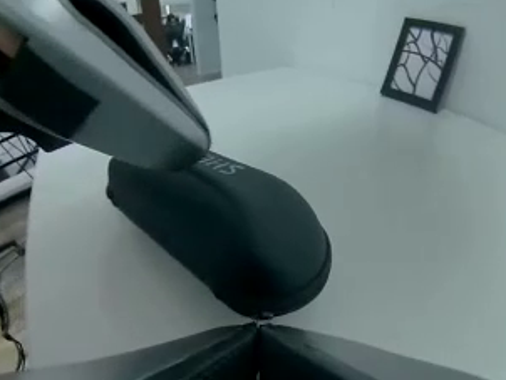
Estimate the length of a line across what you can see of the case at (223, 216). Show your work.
Actual span ≈ 6.4 cm
Endpoints: (183, 263), (263, 173)
Span in pixels = √((263 − 183)² + (263 − 173)²) = 120 px
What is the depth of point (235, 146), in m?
0.285
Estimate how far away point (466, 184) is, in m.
0.215
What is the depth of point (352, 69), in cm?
50.6
